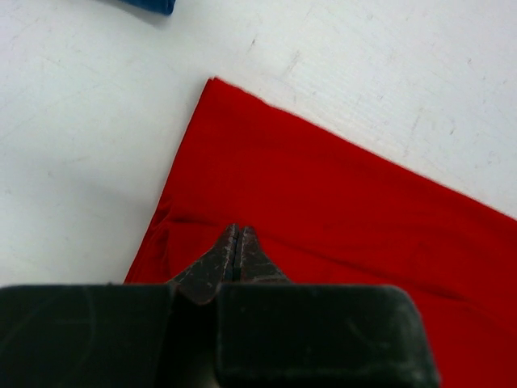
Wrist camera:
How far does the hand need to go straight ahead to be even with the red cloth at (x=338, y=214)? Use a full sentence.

Only counting the approach direction, the red cloth at (x=338, y=214) is forward of the fingertip plane by 5.4 centimeters.

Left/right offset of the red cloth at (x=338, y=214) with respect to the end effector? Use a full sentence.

With respect to the gripper tips, the lateral displacement of the red cloth at (x=338, y=214) is 6.7 centimeters right.

